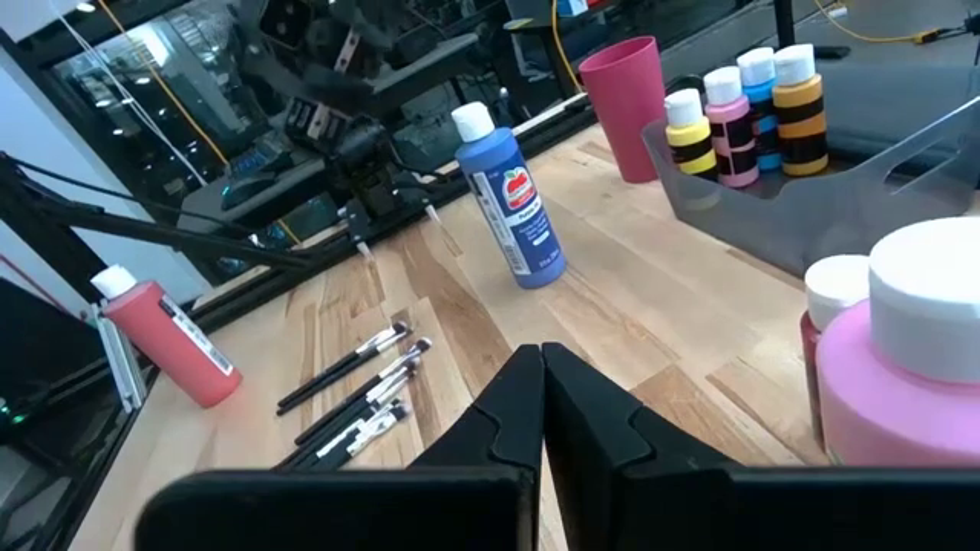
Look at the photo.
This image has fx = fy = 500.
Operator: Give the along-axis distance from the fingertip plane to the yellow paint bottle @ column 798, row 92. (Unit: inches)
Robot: It's 12.0 in.
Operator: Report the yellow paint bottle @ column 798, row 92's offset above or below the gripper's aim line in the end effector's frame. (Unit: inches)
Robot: Move the gripper 2.2 in up.
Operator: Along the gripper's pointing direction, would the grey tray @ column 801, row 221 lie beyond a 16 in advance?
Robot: no
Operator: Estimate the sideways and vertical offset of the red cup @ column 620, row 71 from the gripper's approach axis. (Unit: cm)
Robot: Move the gripper 10.0 cm right and 7.4 cm up.
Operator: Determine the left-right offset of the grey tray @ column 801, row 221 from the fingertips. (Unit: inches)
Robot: Estimate: 6.8 in right.
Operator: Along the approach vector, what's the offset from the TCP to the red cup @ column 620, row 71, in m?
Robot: Something like 0.404 m.
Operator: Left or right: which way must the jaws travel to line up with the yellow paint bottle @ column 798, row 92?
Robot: Pretty sure it's right.
